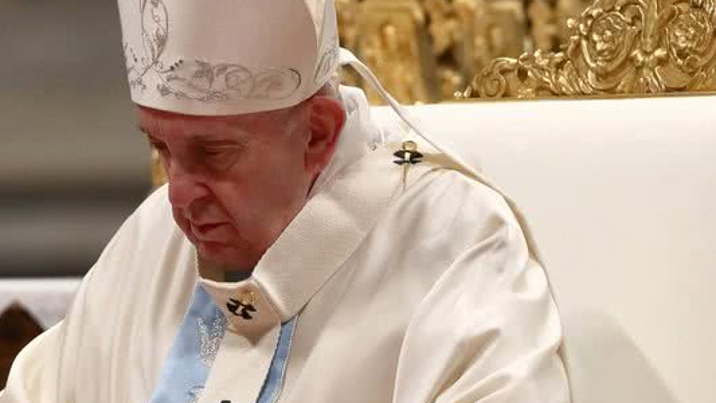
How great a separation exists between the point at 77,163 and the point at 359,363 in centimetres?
1318

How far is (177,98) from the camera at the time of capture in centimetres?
518

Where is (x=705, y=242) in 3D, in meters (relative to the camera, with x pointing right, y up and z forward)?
(0.49, -0.06, 5.65)

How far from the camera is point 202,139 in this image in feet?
16.9

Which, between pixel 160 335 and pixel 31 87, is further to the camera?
pixel 31 87

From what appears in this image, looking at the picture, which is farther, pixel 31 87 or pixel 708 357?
pixel 31 87

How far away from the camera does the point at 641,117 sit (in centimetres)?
587

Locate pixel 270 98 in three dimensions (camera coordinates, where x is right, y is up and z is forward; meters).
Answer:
(-0.11, 0.13, 5.16)

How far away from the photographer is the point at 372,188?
5434mm

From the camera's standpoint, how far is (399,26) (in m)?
11.9

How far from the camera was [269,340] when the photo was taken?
538 centimetres

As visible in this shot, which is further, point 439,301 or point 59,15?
point 59,15

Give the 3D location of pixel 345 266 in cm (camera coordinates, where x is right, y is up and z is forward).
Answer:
(-2, -9, 539)

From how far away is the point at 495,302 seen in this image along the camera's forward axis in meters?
5.07

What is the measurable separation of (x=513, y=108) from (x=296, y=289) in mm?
940

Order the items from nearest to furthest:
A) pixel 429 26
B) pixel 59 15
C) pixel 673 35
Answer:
pixel 673 35
pixel 429 26
pixel 59 15

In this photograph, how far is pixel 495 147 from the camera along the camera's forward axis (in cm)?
607

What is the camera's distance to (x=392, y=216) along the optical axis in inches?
213

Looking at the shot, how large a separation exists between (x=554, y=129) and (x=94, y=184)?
12.3m

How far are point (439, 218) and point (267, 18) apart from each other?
0.38 metres

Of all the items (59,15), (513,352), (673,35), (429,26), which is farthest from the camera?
(59,15)

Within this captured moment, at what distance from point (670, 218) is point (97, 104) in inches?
505

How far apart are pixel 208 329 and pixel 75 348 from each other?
0.40 meters
